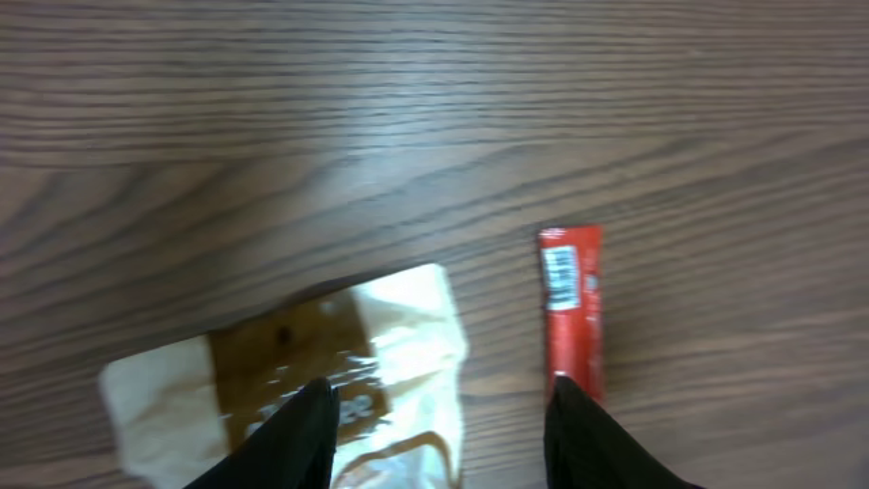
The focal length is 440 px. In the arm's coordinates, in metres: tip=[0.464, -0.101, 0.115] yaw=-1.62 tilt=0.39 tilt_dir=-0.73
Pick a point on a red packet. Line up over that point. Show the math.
Red packet: pixel (568, 243)
Going straight down, the gripper lands at: (372, 279)
Offset right in the picture ≈ 0.101 m
Offset up in the picture ≈ 0.014 m
Picture right, in the arm's axes = (cos(yaw), sin(yaw)) = (cos(-1.62), sin(-1.62)) = (-0.049, -0.999)
Picture up, in the arm's axes = (-sin(yaw), cos(yaw)) = (0.999, -0.049)
Move = offset right × picture right + offset up × picture up = 0.101 × (-0.049, -0.999) + 0.014 × (0.999, -0.049) = (0.009, -0.102) m
Goal = tip + move = (0.464, -0.101) + (0.009, -0.102) = (0.473, -0.203) m
Distance to move = √(0.009² + (-0.102)²) = 0.102 m
Already lined up (within 0.02 m)? 0.102 ≥ 0.02, so no
